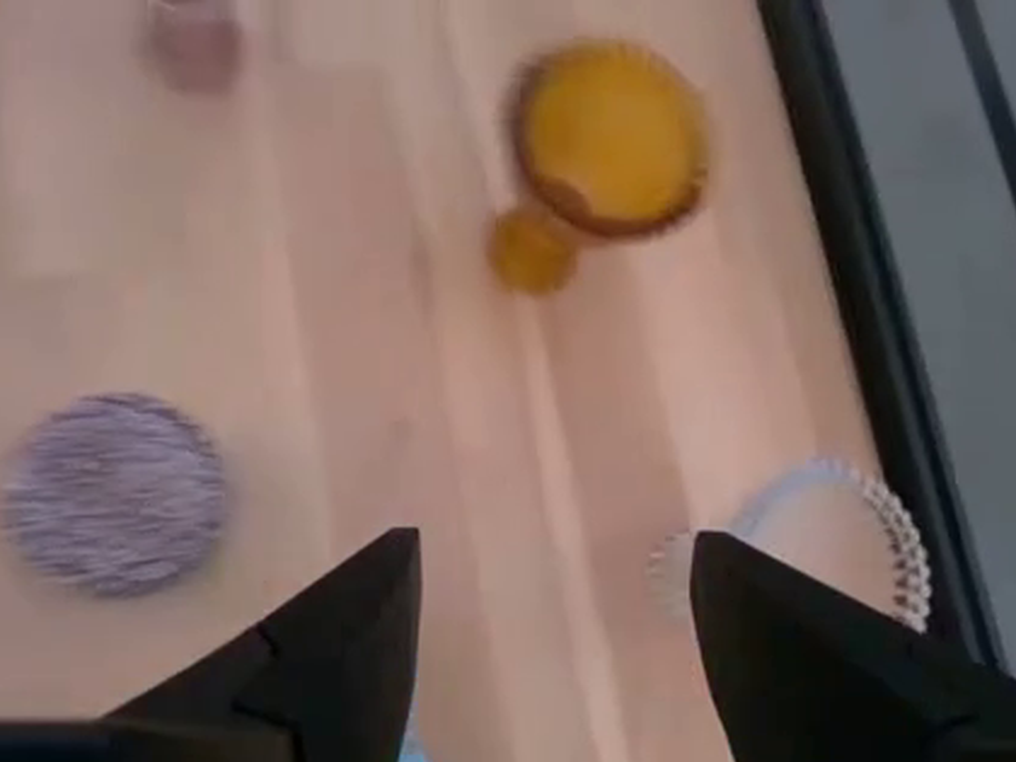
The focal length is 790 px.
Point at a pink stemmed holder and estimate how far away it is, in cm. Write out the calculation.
Location: (201, 73)
Edges: (151, 47), (238, 47)
Size in the image = 238 - 151 = 87 px
Real size ≈ 3.3 cm
Depth = focal length × real size / size in the image = 790 × 3.3 / 87 = 30.0 cm
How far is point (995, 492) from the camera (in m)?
1.41
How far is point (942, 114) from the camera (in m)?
1.57
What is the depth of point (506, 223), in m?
0.32
